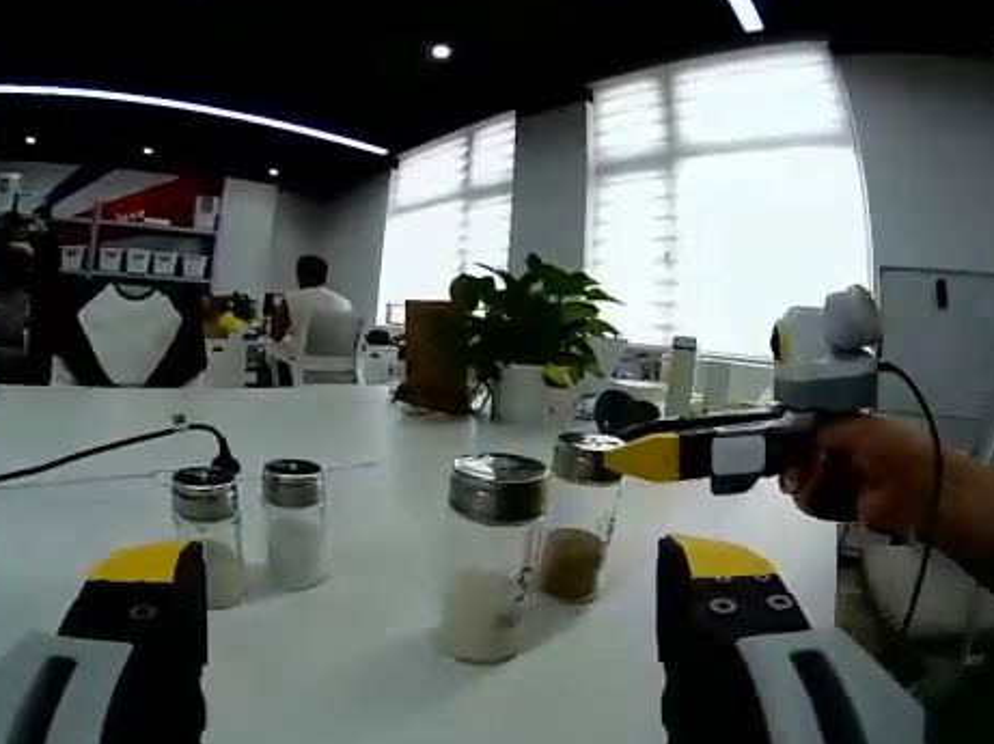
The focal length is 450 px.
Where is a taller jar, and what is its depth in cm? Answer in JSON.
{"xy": [494, 486], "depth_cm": 21.4}
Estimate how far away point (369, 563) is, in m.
0.332
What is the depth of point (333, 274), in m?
5.150
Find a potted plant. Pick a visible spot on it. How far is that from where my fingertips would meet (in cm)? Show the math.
Where the fingertips would meet: at (427, 521), depth ≈ 12.4 cm
Potted plant: at (533, 320), depth ≈ 91.3 cm
Forward = object depth − fingertip depth = 91.3 − 12.4 = 78.9 cm
Right of the fingertips ≈ 20.2 cm
Down from the fingertips ≈ -10.4 cm
Straight-line distance = √(forward² + right² + down²) = √(78.9² + 20.2² + (-10.4)²) = 82.1 cm
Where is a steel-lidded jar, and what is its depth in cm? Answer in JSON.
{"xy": [294, 481], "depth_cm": 27.9}
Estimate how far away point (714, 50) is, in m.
1.782
